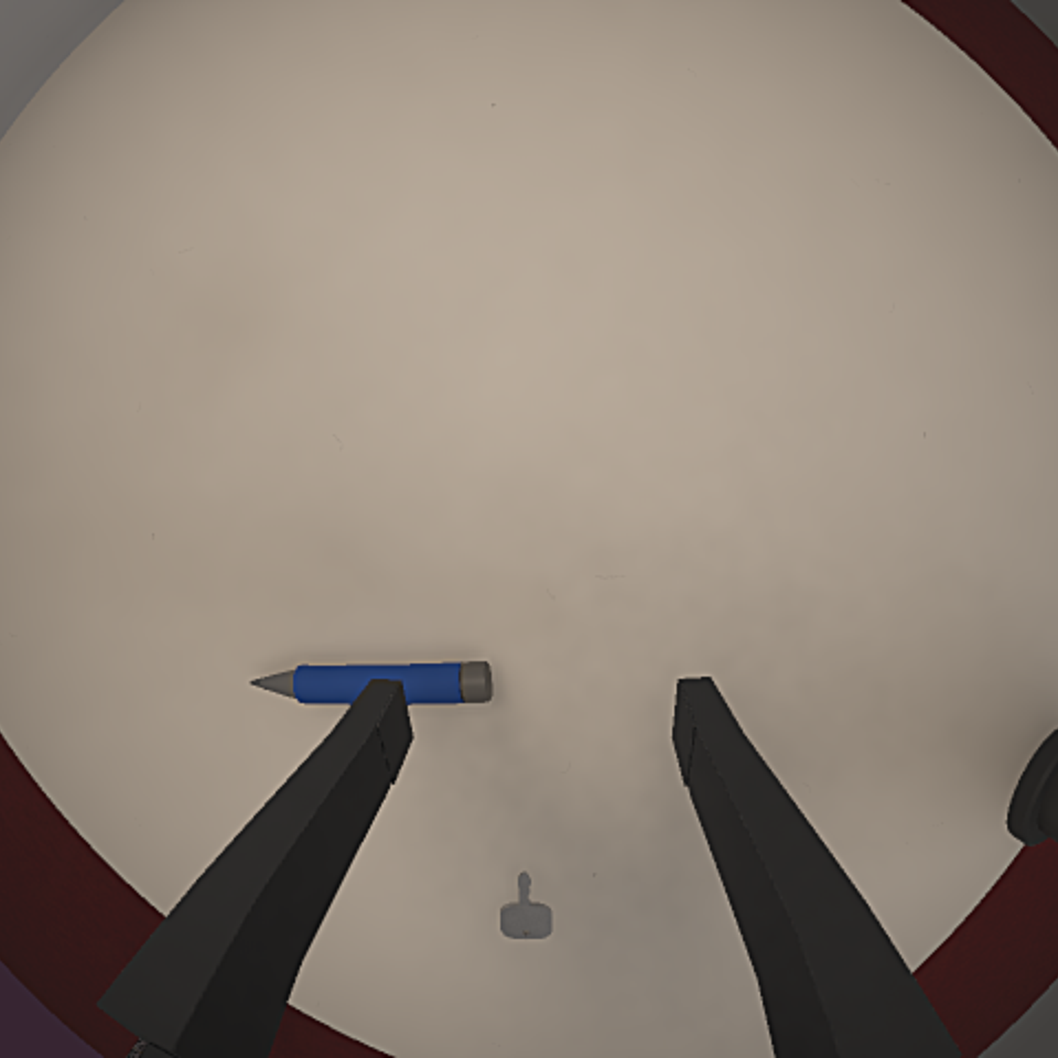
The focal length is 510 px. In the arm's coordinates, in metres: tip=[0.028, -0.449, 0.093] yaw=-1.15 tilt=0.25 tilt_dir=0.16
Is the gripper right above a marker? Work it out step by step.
Marker: at (415, 677)
Where the gripper would land: (538, 648)
Offset right in the image ≈ -0.047 m
Offset up in the image ≈ -0.007 m
Image right, in the arm's axes = (cos(yaw), sin(yaw)) = (cos(-1.15), sin(-1.15)) = (0.408, -0.913)
Image up, in the arm's axes = (-sin(yaw), cos(yaw)) = (0.913, 0.408)
Move = offset right × image right + offset up × image up = -0.047 × (0.408, -0.913) + (-0.007) × (0.913, 0.408) = (-0.026, 0.040) m
Target = tip + move = (0.028, -0.449) + (-0.026, 0.040) = (0.002, -0.409) m
Length of the move = √((-0.026)² + 0.040²) = 0.048 m
Lined up (within 0.02 m)? 0.048 ≥ 0.02, so no
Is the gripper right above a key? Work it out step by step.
Key: at (525, 915)
Where the gripper would land: (538, 648)
Offset right in the image ≈ -0.012 m
Offset up in the image ≈ -0.140 m
Image right, in the arm's axes = (cos(yaw), sin(yaw)) = (cos(-1.15), sin(-1.15)) = (0.408, -0.913)
Image up, in the arm's axes = (-sin(yaw), cos(yaw)) = (0.913, 0.408)
Move = offset right × image right + offset up × image up = -0.012 × (0.408, -0.913) + (-0.140) × (0.913, 0.408) = (-0.133, -0.046) m
Target = tip + move = (0.028, -0.449) + (-0.133, -0.046) = (-0.105, -0.495) m
Length of the move = √((-0.133)² + (-0.046)²) = 0.141 m
Lined up (within 0.02 m)? 0.141 ≥ 0.02, so no
